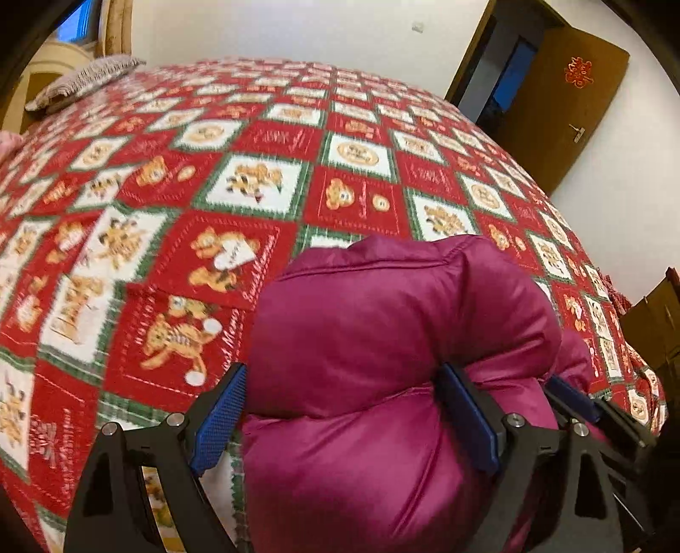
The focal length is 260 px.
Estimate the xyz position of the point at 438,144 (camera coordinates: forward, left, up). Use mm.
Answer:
(376, -164, 250)

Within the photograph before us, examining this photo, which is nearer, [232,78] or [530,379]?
[530,379]

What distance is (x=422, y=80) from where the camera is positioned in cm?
141.1

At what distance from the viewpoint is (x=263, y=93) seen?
34.3 centimetres

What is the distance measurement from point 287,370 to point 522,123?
2.64 metres

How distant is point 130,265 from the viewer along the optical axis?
125 millimetres

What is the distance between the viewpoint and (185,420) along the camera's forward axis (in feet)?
0.22

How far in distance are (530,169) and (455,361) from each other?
2.38 m

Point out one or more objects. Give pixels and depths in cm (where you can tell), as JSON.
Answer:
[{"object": "brown door", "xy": [561, 106]}, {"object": "magenta puffer jacket", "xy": [383, 340], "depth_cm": 8.2}, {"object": "wooden cabinet", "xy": [655, 315]}]

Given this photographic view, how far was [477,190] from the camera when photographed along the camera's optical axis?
31.0cm

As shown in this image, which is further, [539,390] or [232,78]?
[232,78]

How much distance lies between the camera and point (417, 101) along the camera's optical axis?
58.0 cm

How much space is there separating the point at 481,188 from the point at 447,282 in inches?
12.59

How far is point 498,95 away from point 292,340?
13.654ft

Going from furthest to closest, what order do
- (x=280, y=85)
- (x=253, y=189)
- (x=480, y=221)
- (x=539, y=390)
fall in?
(x=280, y=85) → (x=480, y=221) → (x=253, y=189) → (x=539, y=390)

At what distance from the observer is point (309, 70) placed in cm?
55.1

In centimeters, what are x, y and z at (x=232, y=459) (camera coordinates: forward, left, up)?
(9.0, 4.7, -7.1)

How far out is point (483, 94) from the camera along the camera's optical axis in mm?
2527
